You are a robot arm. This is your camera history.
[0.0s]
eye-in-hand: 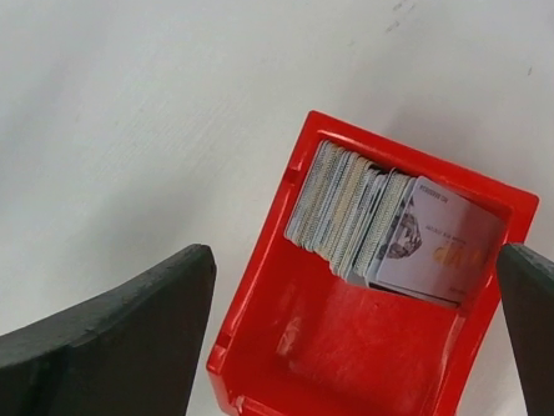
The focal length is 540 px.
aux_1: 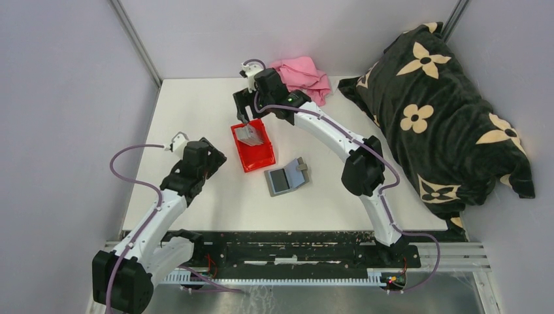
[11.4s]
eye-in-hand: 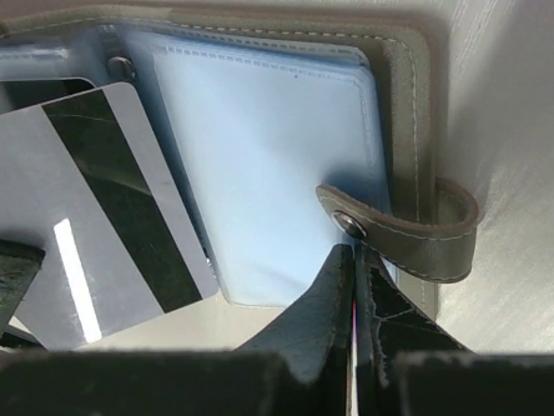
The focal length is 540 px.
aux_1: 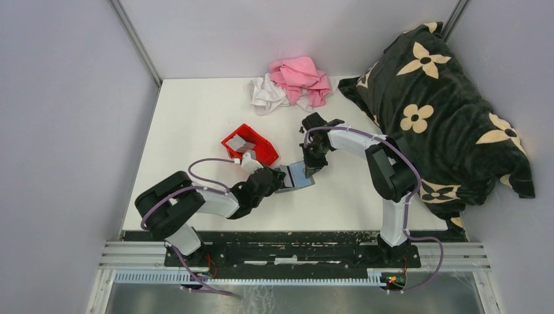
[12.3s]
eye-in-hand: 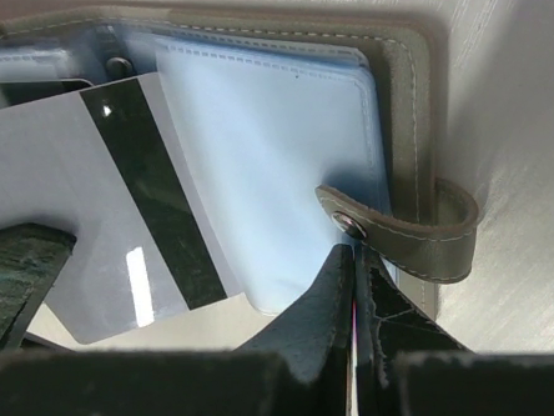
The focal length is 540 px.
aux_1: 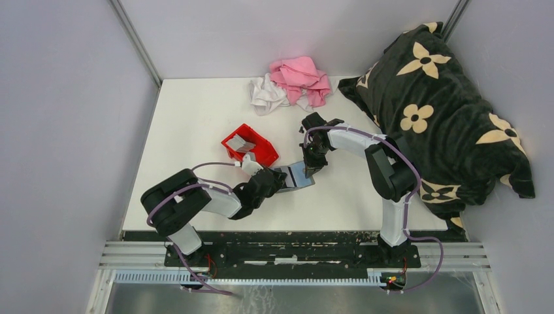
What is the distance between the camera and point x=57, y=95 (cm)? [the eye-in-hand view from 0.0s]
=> Point x=57, y=95 sits about 42.1 centimetres away.
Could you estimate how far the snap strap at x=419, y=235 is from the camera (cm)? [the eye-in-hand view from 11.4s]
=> About 11.9 centimetres.
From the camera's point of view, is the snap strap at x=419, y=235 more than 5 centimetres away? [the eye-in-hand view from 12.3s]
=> Yes
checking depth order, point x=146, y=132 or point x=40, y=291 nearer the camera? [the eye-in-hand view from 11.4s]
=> Looks like point x=146, y=132.
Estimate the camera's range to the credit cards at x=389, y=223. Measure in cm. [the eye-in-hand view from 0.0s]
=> It's roughly 25.3 centimetres from the lens.
